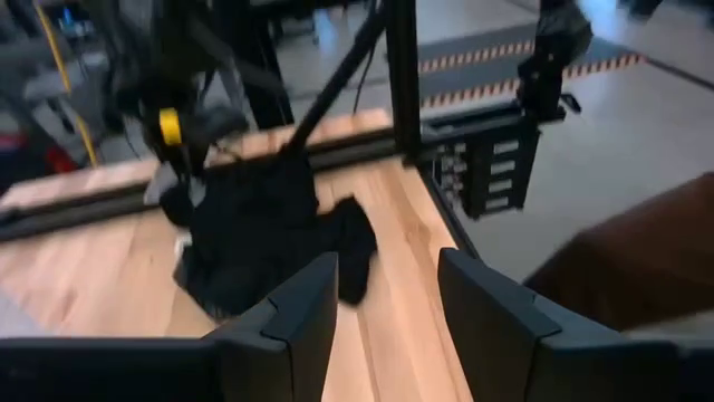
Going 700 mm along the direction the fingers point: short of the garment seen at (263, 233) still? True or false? false
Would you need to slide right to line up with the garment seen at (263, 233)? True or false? false
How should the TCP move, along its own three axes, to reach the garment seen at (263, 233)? left by 129 mm, down by 129 mm and forward by 306 mm
